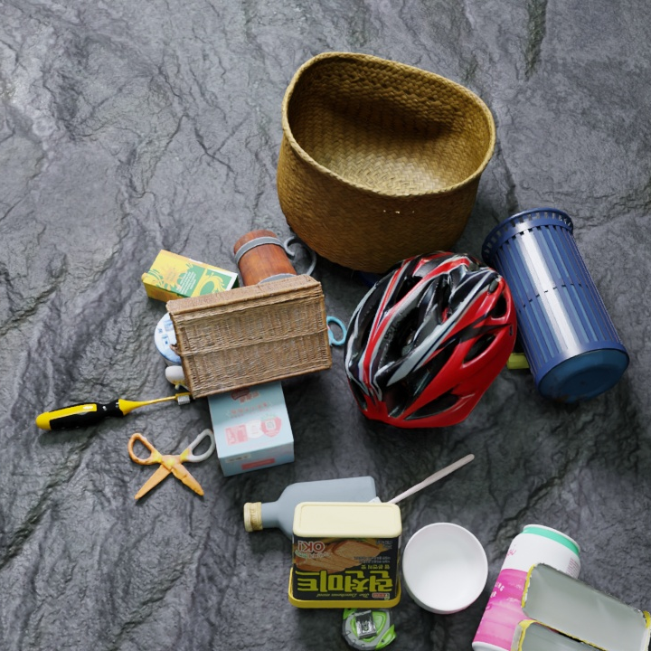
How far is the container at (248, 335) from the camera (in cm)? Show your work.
Edge pixels: (176, 351), (325, 320)
Real span ≈ 19.2 cm
Apparent span = √((325 − 176)² + (351 − 320)²) = 152 px
Focal length ≈ 830 px
Depth = focal length × real span ÷ apparent span = 830 × 19.2 ÷ 152 = 104.8 cm
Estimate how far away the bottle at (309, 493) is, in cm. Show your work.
Edge pixels: (245, 530), (371, 477)
Real span ≈ 17.0 cm
Apparent span = √((371 − 245)² + (530 − 477)²) = 137 px
Depth = focal length × real span ÷ apparent span = 830 × 17.0 ÷ 137 = 103.0 cm
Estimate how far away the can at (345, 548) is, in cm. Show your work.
Edge pixels: (291, 554), (399, 554)
Real span ≈ 12.7 cm
Apparent span = 399 − 291 = 108 px
Depth = focal length × real span ÷ apparent span = 830 × 12.7 ÷ 108 = 97.6 cm
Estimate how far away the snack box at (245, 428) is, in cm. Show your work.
Edge pixels: (242, 389), (260, 469)
Real span ≈ 10.4 cm
Apparent span = √((260 − 242)² + (469 − 389)²) = 82 px
Depth = focal length × real span ÷ apparent span = 830 × 10.4 ÷ 82 = 105.3 cm
